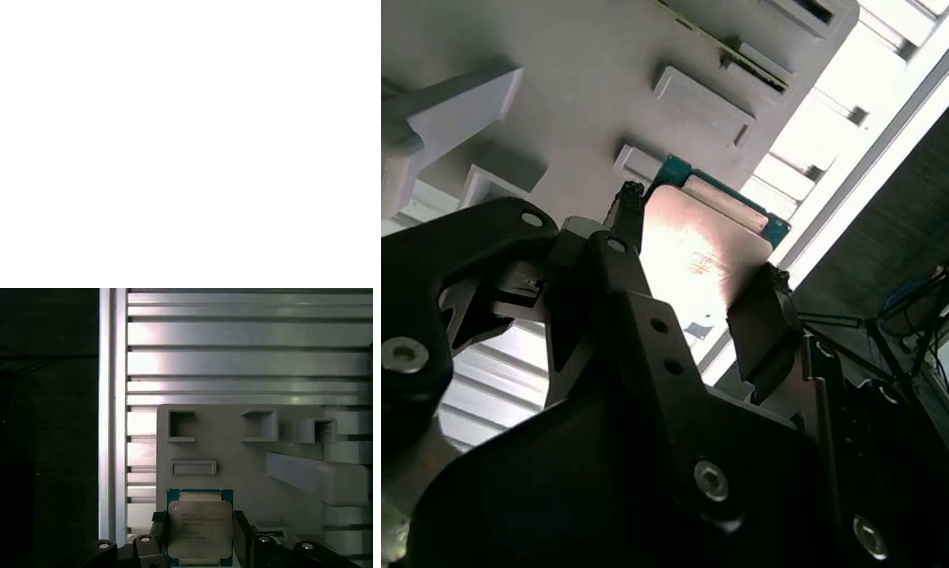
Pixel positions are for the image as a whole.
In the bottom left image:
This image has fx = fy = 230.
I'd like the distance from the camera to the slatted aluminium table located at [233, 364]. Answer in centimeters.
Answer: 30.7 cm
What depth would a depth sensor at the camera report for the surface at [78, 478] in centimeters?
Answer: 111.7 cm
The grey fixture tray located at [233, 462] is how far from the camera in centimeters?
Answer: 29.7 cm
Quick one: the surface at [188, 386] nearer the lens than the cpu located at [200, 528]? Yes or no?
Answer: no
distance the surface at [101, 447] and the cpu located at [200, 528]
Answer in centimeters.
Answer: 19.7 cm
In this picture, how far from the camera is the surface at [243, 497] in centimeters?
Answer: 29.7 cm
